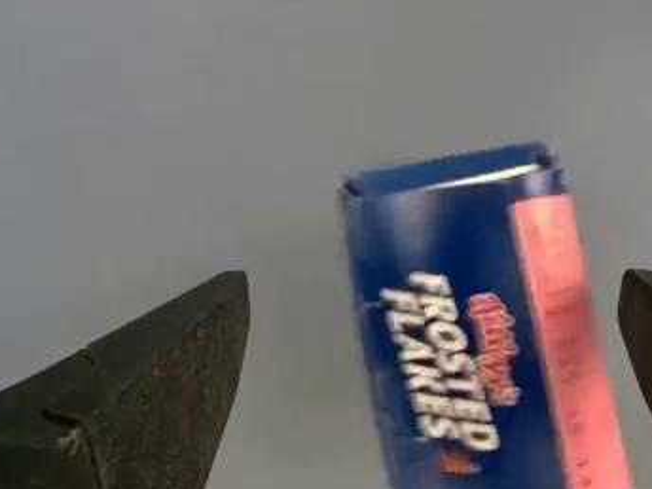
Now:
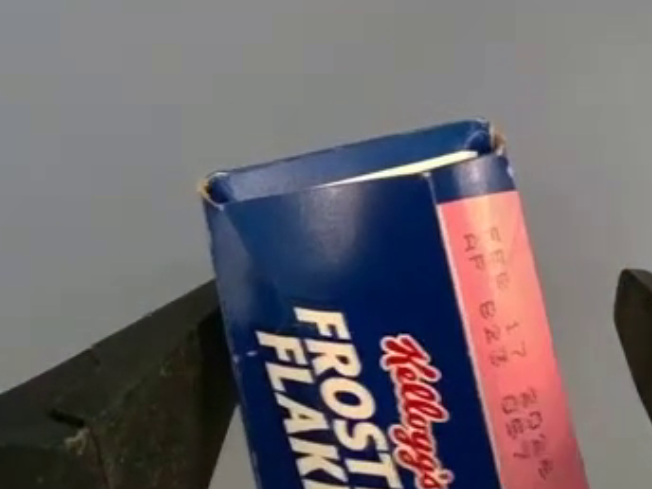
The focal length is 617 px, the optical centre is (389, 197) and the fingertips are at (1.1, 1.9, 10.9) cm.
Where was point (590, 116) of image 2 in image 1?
[619, 122]
